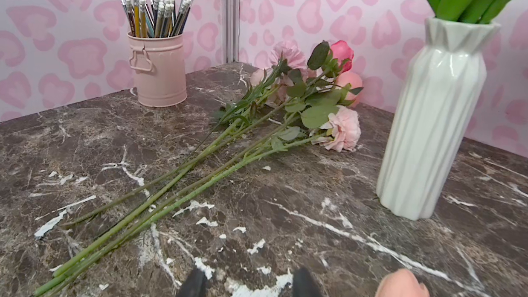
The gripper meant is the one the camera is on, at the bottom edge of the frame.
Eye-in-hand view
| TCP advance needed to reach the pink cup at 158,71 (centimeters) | 40.8 |
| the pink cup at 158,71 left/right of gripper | left |
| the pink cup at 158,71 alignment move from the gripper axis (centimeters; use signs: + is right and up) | -15.5, -5.9 |
